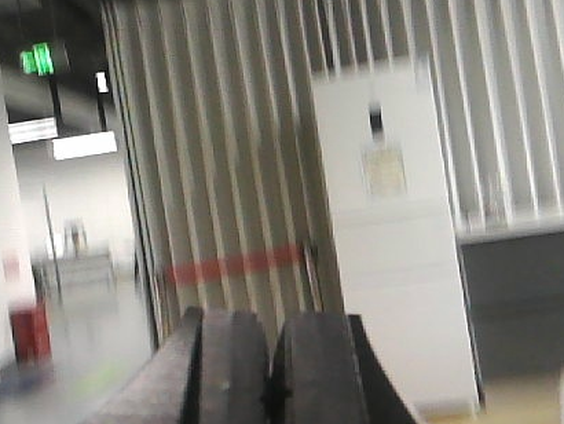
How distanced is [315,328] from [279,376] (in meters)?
0.01

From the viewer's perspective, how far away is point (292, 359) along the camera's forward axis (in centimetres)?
9.9

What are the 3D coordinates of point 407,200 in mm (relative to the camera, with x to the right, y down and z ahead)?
(609, -57, 3272)

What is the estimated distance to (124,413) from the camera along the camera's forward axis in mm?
82

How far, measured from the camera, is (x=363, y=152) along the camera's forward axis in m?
3.28

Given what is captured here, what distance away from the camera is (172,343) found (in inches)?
3.92

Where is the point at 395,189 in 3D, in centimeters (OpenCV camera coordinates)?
(55.0, -11.0, 327.4)

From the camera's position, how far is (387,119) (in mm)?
3256

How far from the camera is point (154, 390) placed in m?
0.09

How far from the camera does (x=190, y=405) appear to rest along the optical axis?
0.285 feet

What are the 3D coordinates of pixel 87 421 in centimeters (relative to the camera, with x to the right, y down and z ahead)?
(-2.3, 2.5, 7.9)

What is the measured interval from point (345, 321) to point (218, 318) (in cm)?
2.1

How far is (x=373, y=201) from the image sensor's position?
10.793 ft

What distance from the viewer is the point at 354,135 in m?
3.28
